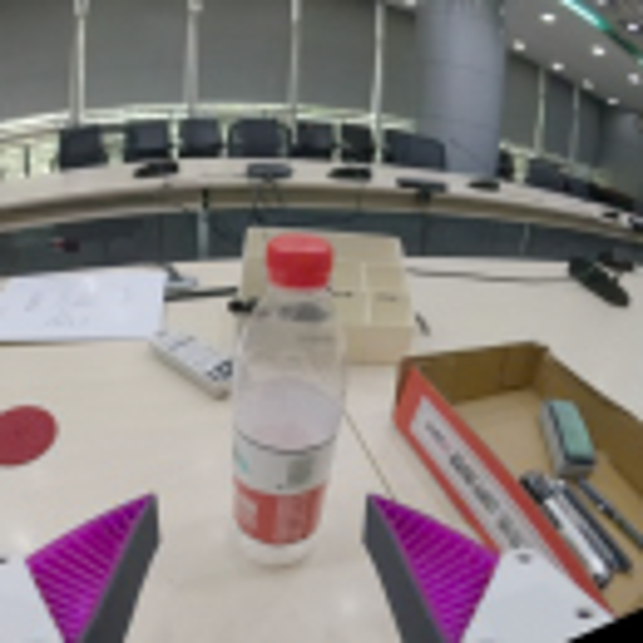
Operator: How far is pixel <581, 215> located from the long open box at <497, 472> (m)? Answer in JSON.
Robot: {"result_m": 2.75}
Operator: What's the length of the vector from pixel <160, 225> to pixel <343, 86> (m)? Answer in JSON.
Robot: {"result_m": 4.43}
Operator: Need the closer of the long open box at <497, 472> and pixel <32, 205> to the camera. Answer in JSON.
Robot: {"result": "long open box at <497, 472>"}
Operator: Depth difference? pixel <581, 215> vs. pixel <304, 353>. In m, please. Answer in JSON.
Robot: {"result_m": 2.18}
Operator: Can you measure pixel <304, 353> to pixel <32, 205> (m)? Answer in JSON.
Robot: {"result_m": 1.76}
Operator: Would pixel <145, 462> be farther from the viewpoint than pixel <343, 86>? Answer in JSON.
Robot: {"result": false}
Operator: Of pixel <403, 175> and pixel <160, 225>, which one is farther from the camera? Answer in JSON.
Robot: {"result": "pixel <403, 175>"}
